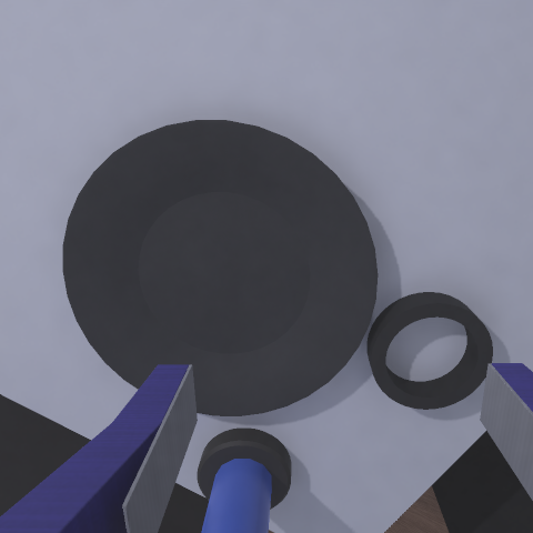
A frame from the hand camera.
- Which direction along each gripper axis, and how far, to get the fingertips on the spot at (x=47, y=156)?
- 20 cm left, then 5 cm up, then 24 cm forward
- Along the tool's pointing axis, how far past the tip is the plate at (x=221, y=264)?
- Around 23 cm
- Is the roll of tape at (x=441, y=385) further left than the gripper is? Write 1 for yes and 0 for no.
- 0
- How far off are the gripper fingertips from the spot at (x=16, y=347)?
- Around 38 cm
